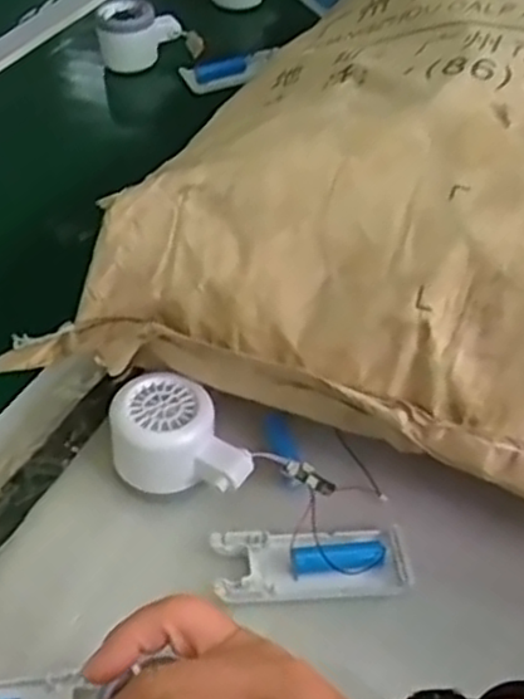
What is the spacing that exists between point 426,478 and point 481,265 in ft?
0.511

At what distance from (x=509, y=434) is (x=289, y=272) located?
12.7 centimetres

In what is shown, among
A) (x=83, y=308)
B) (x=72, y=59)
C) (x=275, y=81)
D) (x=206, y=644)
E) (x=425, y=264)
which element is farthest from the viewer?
(x=72, y=59)

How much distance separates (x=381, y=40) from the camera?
479 mm

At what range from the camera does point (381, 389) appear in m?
0.408

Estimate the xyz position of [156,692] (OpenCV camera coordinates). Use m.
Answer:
(-0.032, 0.103, 0.249)

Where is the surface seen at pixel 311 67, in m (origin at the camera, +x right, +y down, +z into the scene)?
(0.028, -0.160, 0.485)

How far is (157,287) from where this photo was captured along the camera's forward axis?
1.408 feet

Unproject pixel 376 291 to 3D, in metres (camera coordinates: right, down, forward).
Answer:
(0.052, -0.027, 0.388)

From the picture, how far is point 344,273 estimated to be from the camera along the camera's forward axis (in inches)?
15.44

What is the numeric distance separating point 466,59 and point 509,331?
141 mm

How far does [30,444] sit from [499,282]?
11.78 inches

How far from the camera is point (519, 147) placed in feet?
1.287

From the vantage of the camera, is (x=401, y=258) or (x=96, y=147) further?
(x=96, y=147)

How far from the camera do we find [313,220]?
15.71 inches

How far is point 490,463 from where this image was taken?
400 millimetres

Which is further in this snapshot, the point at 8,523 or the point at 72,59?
the point at 72,59

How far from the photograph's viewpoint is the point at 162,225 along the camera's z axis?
42.1 centimetres

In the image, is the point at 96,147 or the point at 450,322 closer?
the point at 450,322

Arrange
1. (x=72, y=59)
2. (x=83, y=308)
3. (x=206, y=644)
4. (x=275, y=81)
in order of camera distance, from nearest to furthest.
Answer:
(x=206, y=644)
(x=83, y=308)
(x=275, y=81)
(x=72, y=59)

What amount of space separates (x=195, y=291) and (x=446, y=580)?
20.4 centimetres

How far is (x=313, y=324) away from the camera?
1.328 feet
